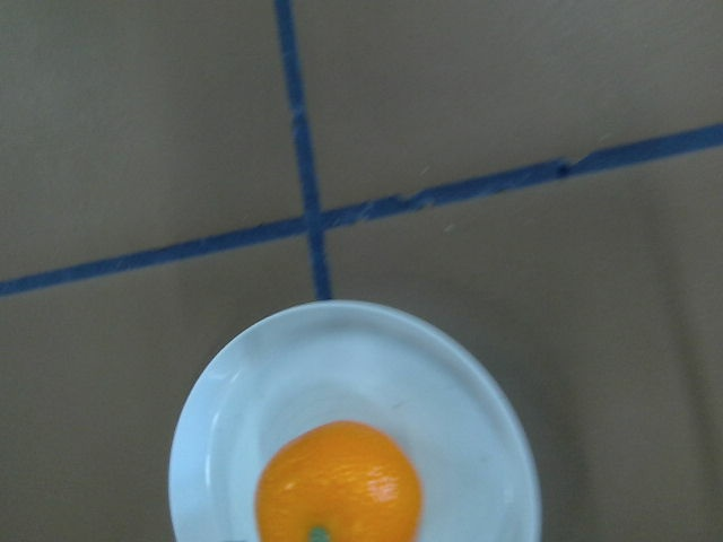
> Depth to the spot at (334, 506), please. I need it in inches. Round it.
About 9 in
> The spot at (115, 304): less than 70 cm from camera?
Yep
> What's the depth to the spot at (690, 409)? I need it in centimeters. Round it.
About 23 cm
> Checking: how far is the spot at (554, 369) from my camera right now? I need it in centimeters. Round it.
About 24 cm
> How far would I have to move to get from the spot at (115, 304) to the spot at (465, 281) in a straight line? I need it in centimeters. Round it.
About 21 cm
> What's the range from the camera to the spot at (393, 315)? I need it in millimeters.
About 249 mm
